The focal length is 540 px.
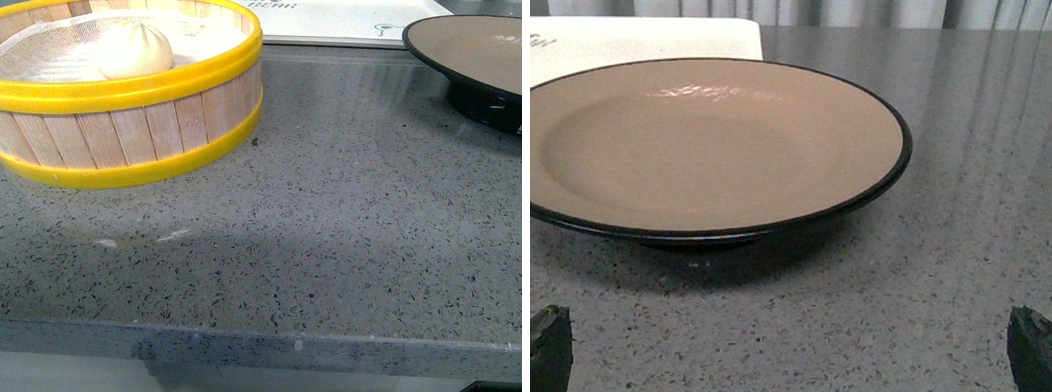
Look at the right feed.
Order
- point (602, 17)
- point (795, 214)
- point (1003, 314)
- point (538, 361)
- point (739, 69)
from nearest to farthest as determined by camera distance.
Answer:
point (538, 361), point (795, 214), point (1003, 314), point (739, 69), point (602, 17)

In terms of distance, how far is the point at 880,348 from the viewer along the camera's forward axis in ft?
0.704

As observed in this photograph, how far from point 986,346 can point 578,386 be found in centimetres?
15.7

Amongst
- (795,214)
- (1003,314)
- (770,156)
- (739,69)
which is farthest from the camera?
(739,69)

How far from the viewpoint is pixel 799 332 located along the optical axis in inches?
8.65

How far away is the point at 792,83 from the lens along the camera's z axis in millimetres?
356

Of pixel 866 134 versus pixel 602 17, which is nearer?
pixel 866 134

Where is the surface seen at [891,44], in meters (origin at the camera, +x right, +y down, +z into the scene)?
(0.116, -0.177, 0.647)

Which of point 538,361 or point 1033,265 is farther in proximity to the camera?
point 1033,265

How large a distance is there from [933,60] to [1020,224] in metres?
0.328

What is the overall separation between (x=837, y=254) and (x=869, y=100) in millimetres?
104

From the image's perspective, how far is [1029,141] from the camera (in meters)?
0.410

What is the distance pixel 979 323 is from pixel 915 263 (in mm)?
44

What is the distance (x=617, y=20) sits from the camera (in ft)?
2.143

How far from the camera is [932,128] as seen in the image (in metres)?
0.422

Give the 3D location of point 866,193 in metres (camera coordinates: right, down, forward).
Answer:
(0.031, -0.001, 0.228)

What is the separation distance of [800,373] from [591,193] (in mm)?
145

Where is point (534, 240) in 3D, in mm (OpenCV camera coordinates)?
(-129, 23, 260)

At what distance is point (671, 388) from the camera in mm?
188

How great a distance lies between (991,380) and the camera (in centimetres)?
20.5

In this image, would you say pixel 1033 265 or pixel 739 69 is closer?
pixel 1033 265

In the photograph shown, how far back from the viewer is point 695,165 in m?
0.306

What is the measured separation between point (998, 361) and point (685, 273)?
0.135 metres
